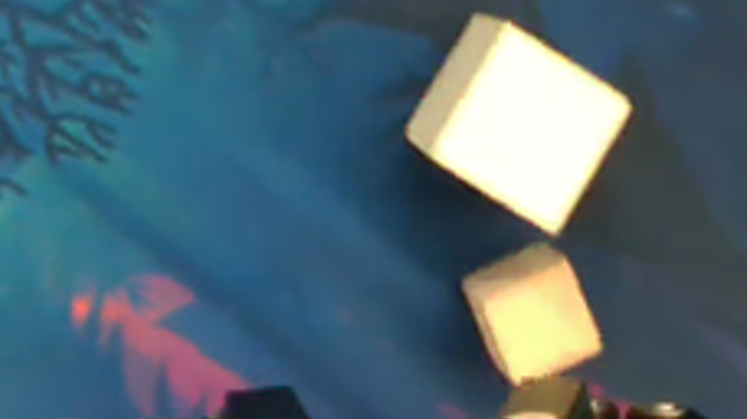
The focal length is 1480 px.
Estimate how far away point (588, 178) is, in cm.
32.6
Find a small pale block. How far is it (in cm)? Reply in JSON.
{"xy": [516, 122], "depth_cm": 29.2}
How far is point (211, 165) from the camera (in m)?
0.311
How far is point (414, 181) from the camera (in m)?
0.319
